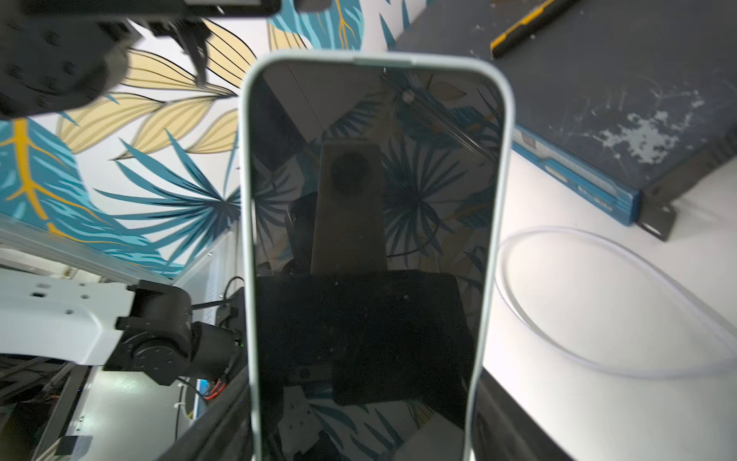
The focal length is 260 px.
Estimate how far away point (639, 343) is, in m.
0.163
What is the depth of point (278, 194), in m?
0.069
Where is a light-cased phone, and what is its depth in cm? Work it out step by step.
Position in the image: (367, 239)
Opposite edges: (244, 255), (495, 256)
Apparent size = sqrt((495 - 244)^2 + (256 - 255)^2) = 251 px
Actual size: about 7.2 cm
Depth = focal length * actual size / apparent size = 260 * 7.2 / 251 = 7.5 cm
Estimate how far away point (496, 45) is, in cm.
28.2
